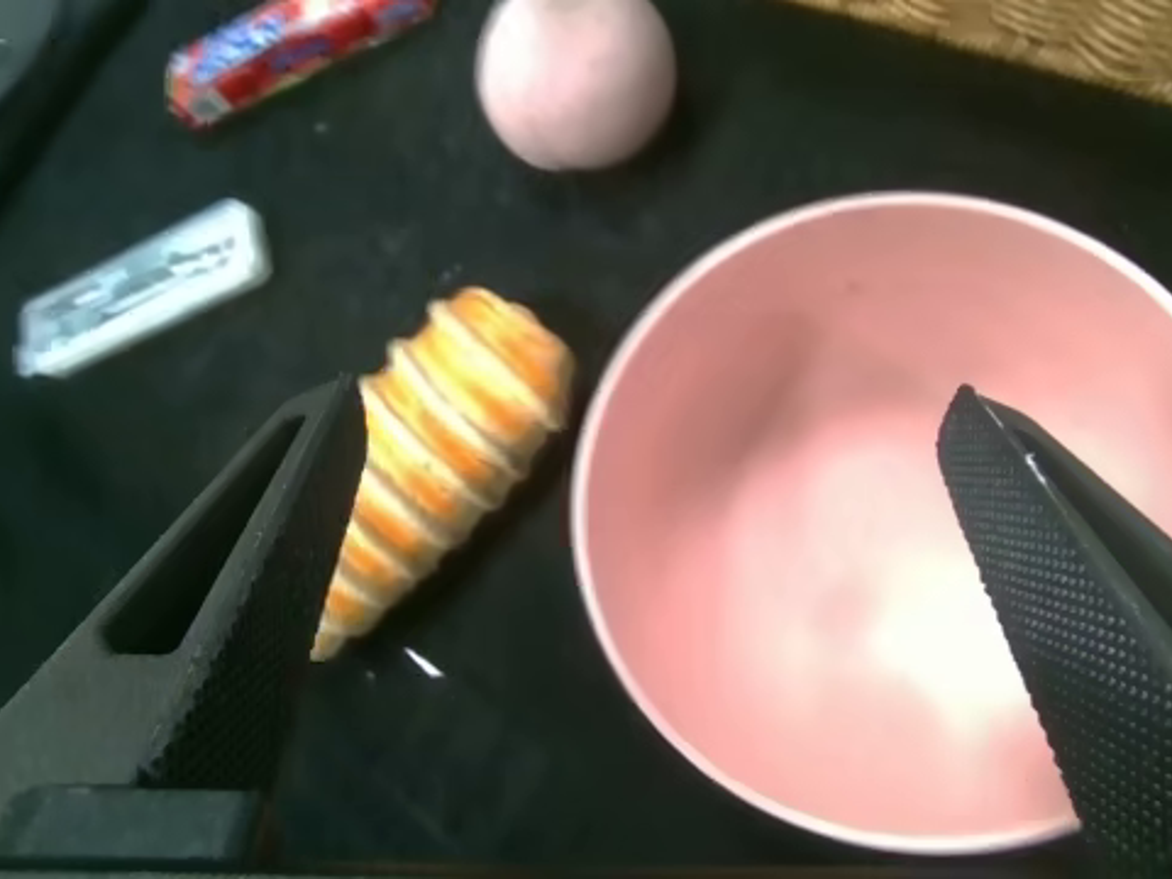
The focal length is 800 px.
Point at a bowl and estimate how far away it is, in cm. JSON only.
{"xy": [916, 489], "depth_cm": 24.2}
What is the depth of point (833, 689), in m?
0.229
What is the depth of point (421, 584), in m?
0.292
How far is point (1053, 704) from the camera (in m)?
0.095
